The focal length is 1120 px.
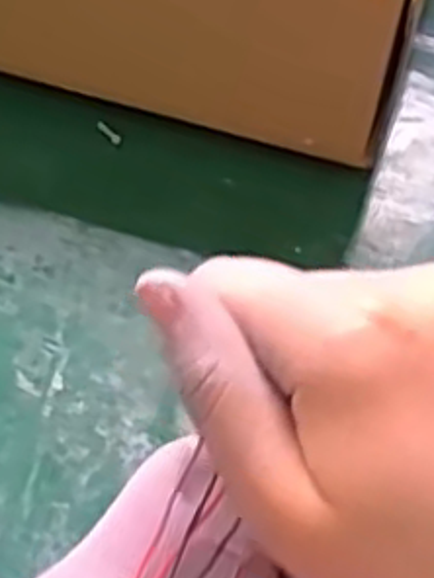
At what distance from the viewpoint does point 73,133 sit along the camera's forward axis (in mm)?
370

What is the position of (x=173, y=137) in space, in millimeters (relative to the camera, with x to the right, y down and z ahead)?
(-14, -50, 368)

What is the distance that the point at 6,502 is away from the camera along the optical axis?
30.9 cm

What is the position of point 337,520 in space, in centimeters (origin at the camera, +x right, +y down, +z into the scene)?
(2.2, 4.2, 20.2)

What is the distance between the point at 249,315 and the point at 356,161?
0.494 ft

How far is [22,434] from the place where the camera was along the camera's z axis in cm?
31.9

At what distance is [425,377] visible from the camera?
0.204m

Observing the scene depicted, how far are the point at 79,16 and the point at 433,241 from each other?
13.1 cm

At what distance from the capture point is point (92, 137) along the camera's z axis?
0.369 metres

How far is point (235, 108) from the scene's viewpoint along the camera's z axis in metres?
0.355

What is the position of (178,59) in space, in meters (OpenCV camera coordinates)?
(-0.012, -0.072, 0.352)

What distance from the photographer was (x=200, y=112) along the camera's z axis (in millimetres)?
360

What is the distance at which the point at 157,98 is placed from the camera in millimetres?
362

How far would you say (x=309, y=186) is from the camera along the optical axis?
36.4 centimetres
